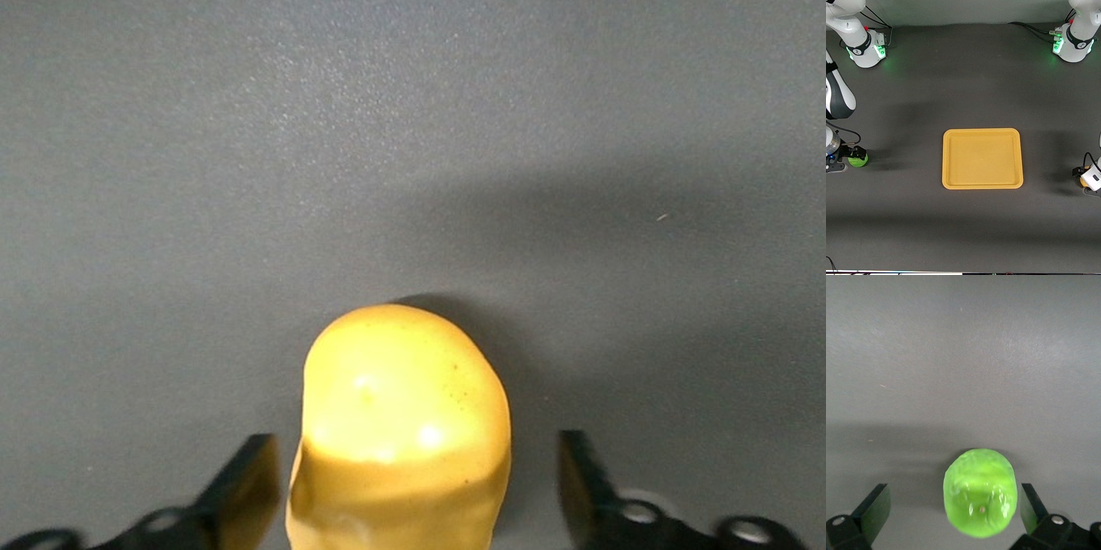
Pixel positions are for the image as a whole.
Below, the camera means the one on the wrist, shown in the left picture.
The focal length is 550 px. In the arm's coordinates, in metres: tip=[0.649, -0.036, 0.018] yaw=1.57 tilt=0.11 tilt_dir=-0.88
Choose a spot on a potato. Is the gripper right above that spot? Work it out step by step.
Potato: pixel (401, 451)
Going straight down, the gripper lands at: (420, 473)
Error right in the picture ≈ 0.002 m
Error up in the picture ≈ 0.025 m
Picture right, in the arm's axes = (cos(yaw), sin(yaw)) = (cos(1.57), sin(1.57)) = (0.001, 1.000)
Picture up, in the arm's axes = (-sin(yaw), cos(yaw)) = (-1.000, 0.001)
Move = error right × picture right + error up × picture up = 0.002 × (0.001, 1.000) + 0.025 × (-1.000, 0.001) = (-0.025, 0.002) m
Goal = tip + move = (0.649, -0.036) + (-0.025, 0.002) = (0.624, -0.034) m
Length of the move = √((-0.025)² + 0.002²) = 0.025 m
Lined up (within 0.02 m)? 0.025 ≥ 0.02, so no
